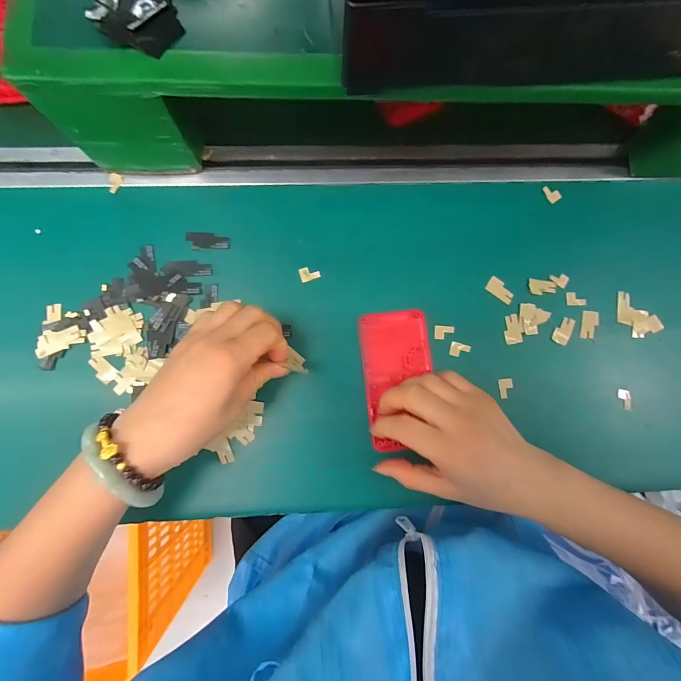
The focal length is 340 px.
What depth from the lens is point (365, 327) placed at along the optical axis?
31.6cm

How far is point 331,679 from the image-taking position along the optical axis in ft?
0.648

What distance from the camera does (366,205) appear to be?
0.334 m

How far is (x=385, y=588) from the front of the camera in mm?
223

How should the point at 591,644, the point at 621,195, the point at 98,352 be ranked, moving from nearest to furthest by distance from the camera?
the point at 591,644
the point at 98,352
the point at 621,195

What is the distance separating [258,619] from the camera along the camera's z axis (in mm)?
269

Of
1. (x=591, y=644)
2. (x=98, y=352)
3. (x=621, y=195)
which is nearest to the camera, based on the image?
(x=591, y=644)

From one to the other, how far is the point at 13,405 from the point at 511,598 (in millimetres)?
1417

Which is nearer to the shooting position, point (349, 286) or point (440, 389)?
point (440, 389)

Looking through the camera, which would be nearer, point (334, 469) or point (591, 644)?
point (591, 644)

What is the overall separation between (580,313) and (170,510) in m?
0.419

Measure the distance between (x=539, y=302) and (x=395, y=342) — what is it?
14.8 cm

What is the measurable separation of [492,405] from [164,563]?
30.52 inches

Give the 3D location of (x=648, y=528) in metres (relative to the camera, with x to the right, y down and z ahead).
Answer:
(0.212, 0.129, 0.237)

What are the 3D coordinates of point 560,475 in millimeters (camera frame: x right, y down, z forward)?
(159, 98, 249)

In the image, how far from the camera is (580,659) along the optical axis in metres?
0.196

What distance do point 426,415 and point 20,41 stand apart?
14.11 inches

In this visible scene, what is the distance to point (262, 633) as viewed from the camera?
0.864 ft

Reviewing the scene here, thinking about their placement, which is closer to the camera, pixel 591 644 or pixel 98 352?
pixel 591 644

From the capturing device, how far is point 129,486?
204mm

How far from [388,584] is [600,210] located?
0.393m

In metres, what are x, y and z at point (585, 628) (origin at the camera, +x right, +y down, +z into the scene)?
(0.149, 0.175, 0.210)

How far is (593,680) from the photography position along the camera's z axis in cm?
18.5
